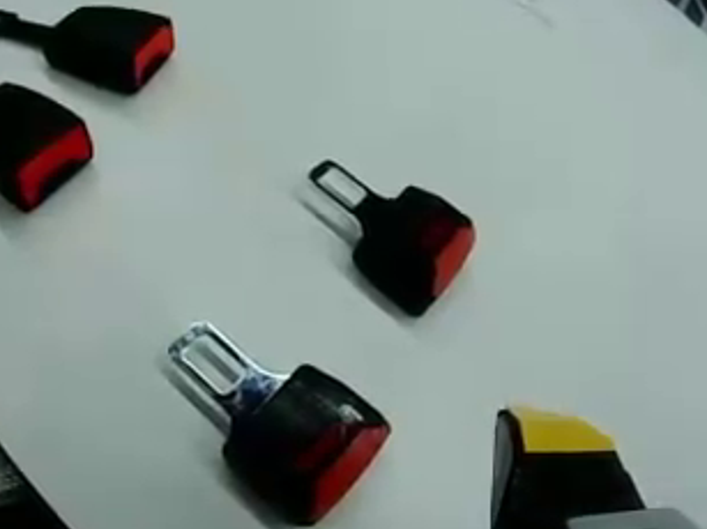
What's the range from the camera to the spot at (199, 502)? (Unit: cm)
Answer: 16.8 centimetres.
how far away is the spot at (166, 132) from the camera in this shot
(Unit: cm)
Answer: 25.6 centimetres.
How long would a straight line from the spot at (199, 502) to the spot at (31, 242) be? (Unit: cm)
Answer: 14.4 centimetres.
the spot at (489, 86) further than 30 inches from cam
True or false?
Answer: False.
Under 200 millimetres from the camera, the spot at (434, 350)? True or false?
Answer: False.
